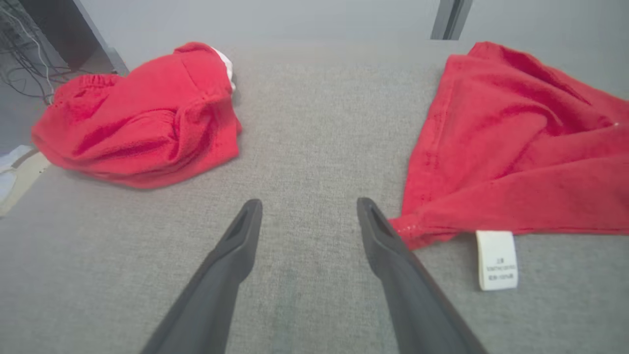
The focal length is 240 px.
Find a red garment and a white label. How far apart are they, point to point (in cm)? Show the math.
Red garment: pixel (529, 106), depth ~ 17.8 cm
White label: pixel (497, 245), depth ~ 13.0 cm
Gap across the image ~ 11.0 cm
Depth gap = 17.8 - 13.0 = 4.8 cm
Straight-line distance = sqrt(gap across the image**2 + depth gap**2) = sqrt(11.0**2 + 4.8**2) = 12.0 cm
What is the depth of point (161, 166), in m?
0.17
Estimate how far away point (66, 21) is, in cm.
114.6
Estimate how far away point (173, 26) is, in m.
0.66
